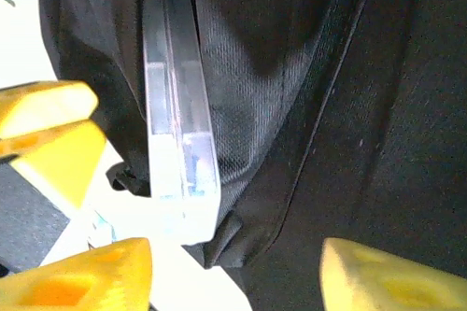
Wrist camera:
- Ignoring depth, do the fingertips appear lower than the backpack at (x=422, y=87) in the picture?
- yes
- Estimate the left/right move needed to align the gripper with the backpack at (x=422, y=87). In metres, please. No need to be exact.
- right by 0.05 metres
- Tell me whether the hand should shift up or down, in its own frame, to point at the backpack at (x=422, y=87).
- up
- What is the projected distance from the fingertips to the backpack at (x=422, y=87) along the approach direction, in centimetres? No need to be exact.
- ~2 centimetres
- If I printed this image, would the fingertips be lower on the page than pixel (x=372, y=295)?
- no
